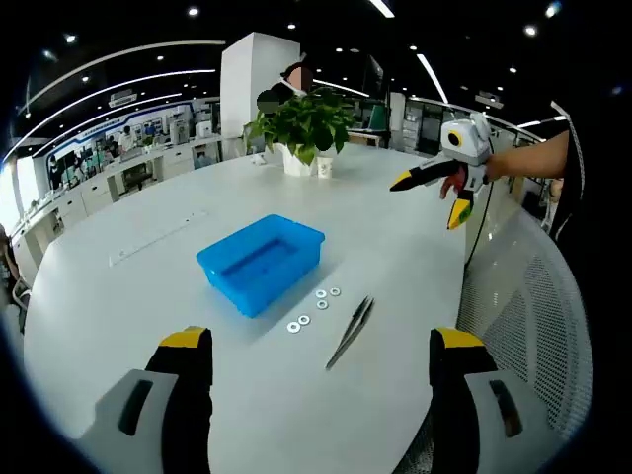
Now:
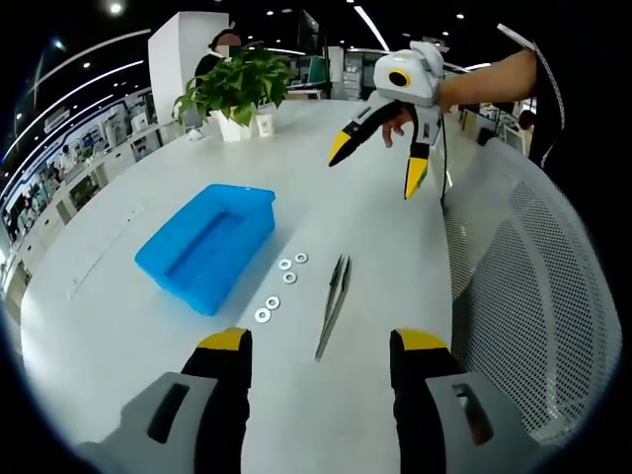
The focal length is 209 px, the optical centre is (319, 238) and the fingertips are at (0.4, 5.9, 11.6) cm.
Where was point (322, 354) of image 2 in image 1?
[332, 366]
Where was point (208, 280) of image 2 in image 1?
[257, 289]
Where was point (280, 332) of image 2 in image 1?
[304, 343]
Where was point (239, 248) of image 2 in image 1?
[288, 272]
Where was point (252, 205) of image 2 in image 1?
[304, 241]
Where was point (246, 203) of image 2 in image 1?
[299, 238]
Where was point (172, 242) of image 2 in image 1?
[231, 251]
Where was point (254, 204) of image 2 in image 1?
[306, 241]
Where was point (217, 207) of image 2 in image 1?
[274, 235]
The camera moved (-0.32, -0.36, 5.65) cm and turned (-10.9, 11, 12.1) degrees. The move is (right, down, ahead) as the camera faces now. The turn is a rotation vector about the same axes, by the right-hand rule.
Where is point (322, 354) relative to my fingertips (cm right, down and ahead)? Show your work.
In image 1: (332, 366)
Lens distortion: too large to triangulate
Depth ~ 16.2 cm
Right of the camera ~ 0.2 cm
Down from the camera ~ 10.2 cm
Offset = (right, down, depth) - fingertips = (0.2, 10.2, 16.2) - (0.4, 5.9, 11.6) = (-0.2, 4.3, 4.6) cm
Would the fingertips close on that exact spot? no
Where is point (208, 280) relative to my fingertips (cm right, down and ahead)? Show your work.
In image 1: (257, 289)
Lens distortion: too large to triangulate
Depth ~ 17.0 cm
Right of the camera ~ -10.2 cm
Down from the camera ~ 3.9 cm
Offset = (right, down, depth) - fingertips = (-10.2, 3.9, 17.0) - (0.4, 5.9, 11.6) = (-10.6, -2.0, 5.4) cm
Would the fingertips close on that exact spot? no
